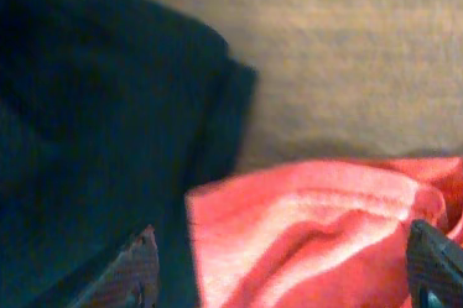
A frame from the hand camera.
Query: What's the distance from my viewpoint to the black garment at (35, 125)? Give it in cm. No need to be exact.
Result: 12cm
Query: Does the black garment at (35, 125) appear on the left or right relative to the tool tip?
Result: left
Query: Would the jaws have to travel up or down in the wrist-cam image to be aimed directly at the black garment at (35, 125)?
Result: up
